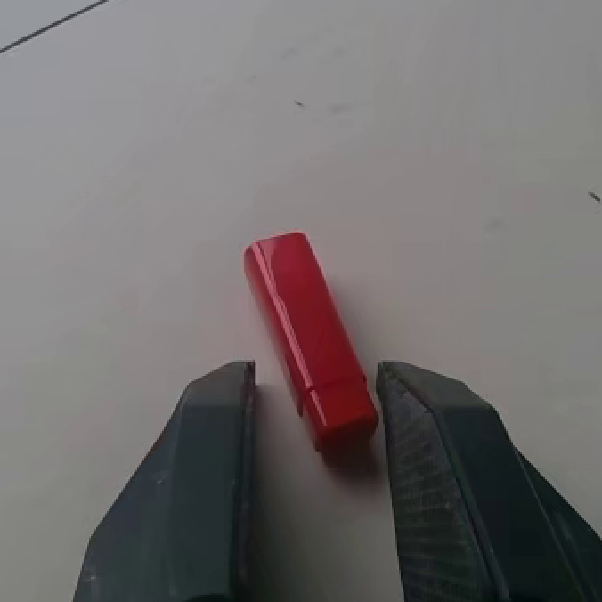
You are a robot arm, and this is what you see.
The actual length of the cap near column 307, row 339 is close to 3.3 cm.
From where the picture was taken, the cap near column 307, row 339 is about 9.9 cm away.
